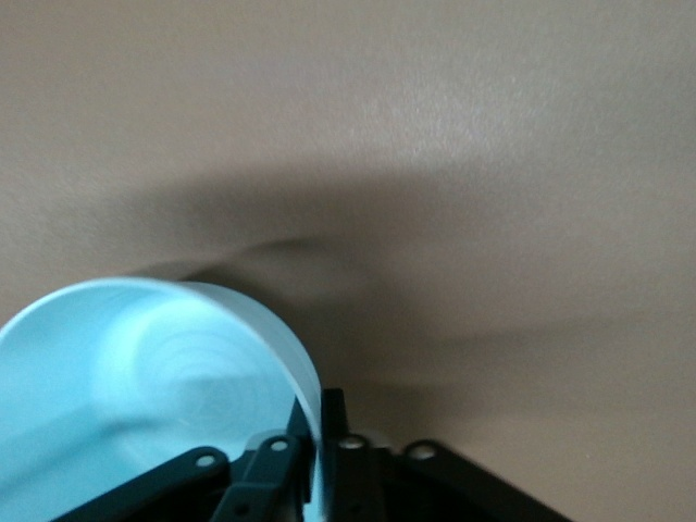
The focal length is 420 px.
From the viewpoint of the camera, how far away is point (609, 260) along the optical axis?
145 mm

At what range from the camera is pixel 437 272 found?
151mm

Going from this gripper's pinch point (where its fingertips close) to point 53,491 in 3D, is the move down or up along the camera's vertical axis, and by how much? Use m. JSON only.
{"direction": "down", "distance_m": 0.023}

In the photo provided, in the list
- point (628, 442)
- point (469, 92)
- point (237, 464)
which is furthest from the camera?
point (628, 442)

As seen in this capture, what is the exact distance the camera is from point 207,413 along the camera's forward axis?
177mm

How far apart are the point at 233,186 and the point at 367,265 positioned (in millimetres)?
56

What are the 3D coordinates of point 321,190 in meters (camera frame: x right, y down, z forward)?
(-0.010, -0.025, 0.149)

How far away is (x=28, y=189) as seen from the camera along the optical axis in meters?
0.156

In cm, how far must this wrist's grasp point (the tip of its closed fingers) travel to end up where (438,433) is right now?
4.6

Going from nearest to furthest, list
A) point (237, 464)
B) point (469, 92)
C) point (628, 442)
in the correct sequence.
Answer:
1. point (237, 464)
2. point (469, 92)
3. point (628, 442)

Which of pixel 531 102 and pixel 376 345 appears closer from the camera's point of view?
pixel 531 102

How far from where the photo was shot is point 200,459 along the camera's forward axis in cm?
11.1

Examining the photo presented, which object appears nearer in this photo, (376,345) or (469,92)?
(469,92)

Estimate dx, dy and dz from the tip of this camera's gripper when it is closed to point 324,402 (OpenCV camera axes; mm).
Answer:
(2, -11, -16)

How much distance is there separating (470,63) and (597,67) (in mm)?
40

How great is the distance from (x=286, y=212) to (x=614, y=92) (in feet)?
0.378

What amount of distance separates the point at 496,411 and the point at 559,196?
0.271 feet

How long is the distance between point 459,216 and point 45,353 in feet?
0.504

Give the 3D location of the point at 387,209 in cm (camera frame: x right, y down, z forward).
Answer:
(1.3, -1.9, 14.8)

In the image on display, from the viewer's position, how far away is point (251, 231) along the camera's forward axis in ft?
0.504

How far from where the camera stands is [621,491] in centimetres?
16.3

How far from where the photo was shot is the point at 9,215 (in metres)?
0.159

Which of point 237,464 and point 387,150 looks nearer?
point 237,464

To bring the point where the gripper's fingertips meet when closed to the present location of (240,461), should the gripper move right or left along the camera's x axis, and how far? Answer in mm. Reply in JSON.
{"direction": "left", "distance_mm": 21}

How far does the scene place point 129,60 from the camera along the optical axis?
0.472ft

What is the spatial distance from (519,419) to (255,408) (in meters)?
0.105

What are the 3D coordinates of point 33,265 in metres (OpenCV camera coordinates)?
(-0.124, 0.001, 0.162)
